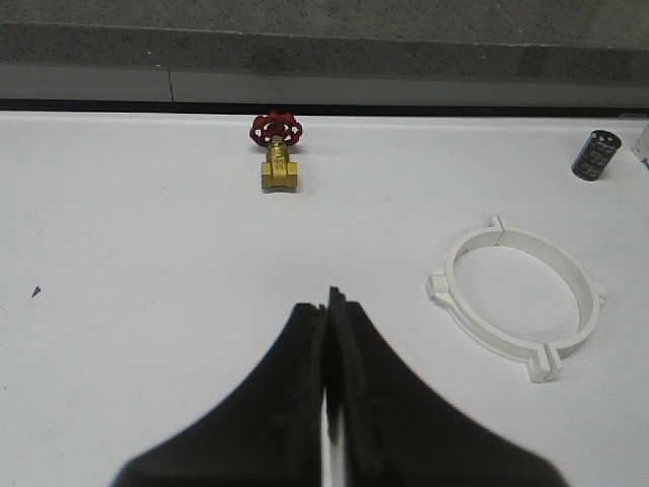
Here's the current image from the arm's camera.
Q1. closer one? the point at <564, 278> / the point at <409, 154>
A1. Of the point at <564, 278> and the point at <409, 154>, the one in front from the camera's view is the point at <564, 278>.

Q2. Not the pixel distance, the real one: how far is the point at <135, 151> from the point at <564, 278>, in m?
A2. The direct distance between the point at <135, 151> and the point at <564, 278> works out to 0.415m.

Q3. Tell me how far into the scene the point at <135, 151> sits, measured from the camera. I need it in m.
A3. The estimated depth of the point at <135, 151> from the camera is 0.490m.

Q4. Give me the range from the camera to the point at <43, 131>. I need it in m.
A4. The point at <43, 131> is at a depth of 0.497m.

